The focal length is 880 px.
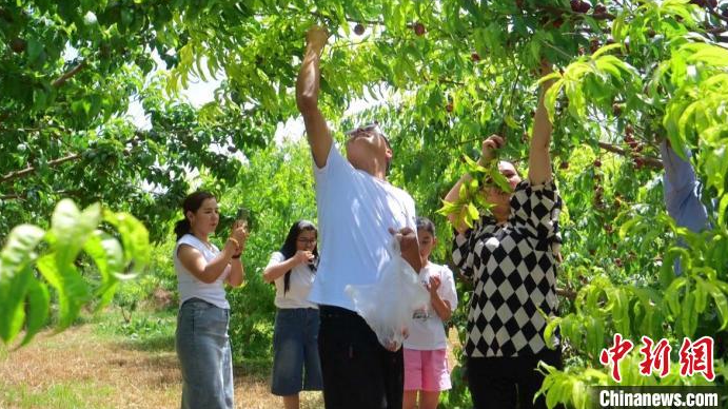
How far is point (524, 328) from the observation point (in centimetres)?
337

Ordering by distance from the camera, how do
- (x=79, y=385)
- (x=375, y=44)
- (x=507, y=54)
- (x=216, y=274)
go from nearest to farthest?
(x=507, y=54) → (x=375, y=44) → (x=216, y=274) → (x=79, y=385)

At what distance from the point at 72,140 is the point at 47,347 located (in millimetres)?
7487

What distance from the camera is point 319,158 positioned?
297 centimetres

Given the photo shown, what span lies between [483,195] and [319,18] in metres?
0.97

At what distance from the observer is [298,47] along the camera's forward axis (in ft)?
11.3

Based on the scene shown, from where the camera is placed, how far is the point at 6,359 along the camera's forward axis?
12.0 metres

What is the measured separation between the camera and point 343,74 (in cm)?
350

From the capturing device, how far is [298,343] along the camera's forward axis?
19.3ft

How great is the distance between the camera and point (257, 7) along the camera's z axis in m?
3.05

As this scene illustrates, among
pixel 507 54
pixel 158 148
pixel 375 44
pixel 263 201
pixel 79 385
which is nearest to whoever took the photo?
pixel 507 54

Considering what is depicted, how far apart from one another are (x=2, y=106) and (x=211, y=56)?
2.20 m

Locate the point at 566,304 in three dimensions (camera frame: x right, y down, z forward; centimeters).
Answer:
(156, 77, 676)

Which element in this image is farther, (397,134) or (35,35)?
(397,134)

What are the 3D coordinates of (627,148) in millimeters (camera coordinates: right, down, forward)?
(1501, -321, 4989)

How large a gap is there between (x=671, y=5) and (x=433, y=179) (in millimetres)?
3351

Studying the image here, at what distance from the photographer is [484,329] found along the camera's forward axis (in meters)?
3.46

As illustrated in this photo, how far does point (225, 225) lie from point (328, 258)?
5.67 m

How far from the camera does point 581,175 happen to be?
5.51m

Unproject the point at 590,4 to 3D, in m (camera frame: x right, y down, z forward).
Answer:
(0.74, -0.65, 2.86)

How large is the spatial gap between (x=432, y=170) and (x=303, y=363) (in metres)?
1.72

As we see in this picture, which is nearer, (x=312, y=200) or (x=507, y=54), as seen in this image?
(x=507, y=54)

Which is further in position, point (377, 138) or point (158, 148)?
point (158, 148)
